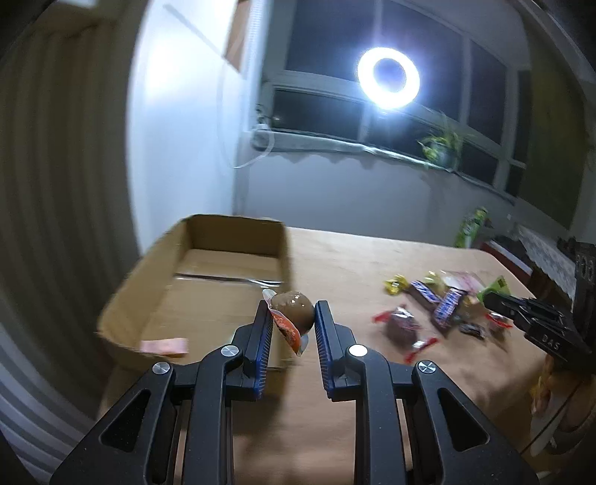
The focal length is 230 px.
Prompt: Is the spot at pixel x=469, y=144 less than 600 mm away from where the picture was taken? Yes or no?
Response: No

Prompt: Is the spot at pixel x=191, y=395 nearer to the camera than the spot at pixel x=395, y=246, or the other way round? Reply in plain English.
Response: The closer one is the spot at pixel x=191, y=395.

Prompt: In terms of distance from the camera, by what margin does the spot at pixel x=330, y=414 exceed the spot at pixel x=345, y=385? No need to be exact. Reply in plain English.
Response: Looks like 98 mm.

